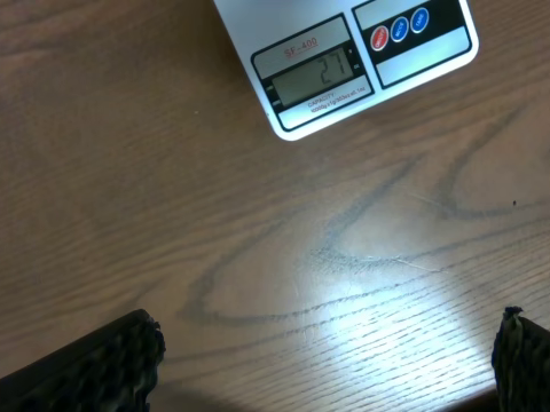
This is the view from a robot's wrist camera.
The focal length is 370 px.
Estimate the sideways and vertical offset of the small display seen at (324, 72) from the gripper's line of sight. Give it in cm. Positive means right and up.
[-0.4, 4.3]
In which direction and by how much should the end effector translate sideways to align with the scale seen at (335, 53), in cm? Count right as positive.
0.3
How far is the small display seen at (324, 72) beyond where the jaws currently end, along the gripper axis, in cm?
19.1
What's the remaining forward stroke to the scale seen at (335, 53), in cm?
19.4
how much up/down does the arm need to go, in the gripper's frame, to face the scale seen at (335, 53) straight on
Give it in cm. Positive means up.
5.5
